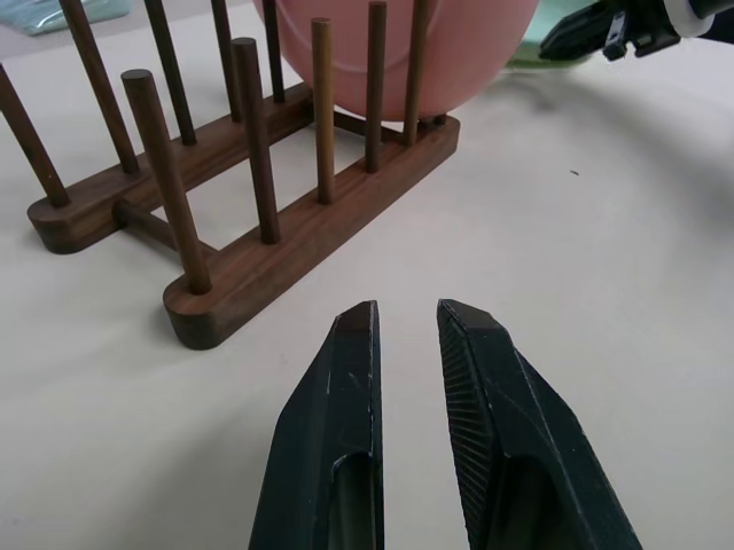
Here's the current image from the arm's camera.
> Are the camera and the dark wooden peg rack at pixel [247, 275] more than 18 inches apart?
nope
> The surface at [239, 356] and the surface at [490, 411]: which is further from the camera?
Checking the surface at [239, 356] against the surface at [490, 411], the farther from the camera turns out to be the surface at [239, 356].
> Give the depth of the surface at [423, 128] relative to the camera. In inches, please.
The range from the camera to the surface at [423, 128] is 11.1 inches.
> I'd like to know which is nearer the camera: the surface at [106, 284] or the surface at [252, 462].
Measured from the camera, the closer of the surface at [106, 284] and the surface at [252, 462] is the surface at [252, 462].
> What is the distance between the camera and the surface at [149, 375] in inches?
The picture puts the surface at [149, 375] at a depth of 6.6 inches.
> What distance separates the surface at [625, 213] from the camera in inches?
Along the camera's viewing axis, the surface at [625, 213] is 10.1 inches out.
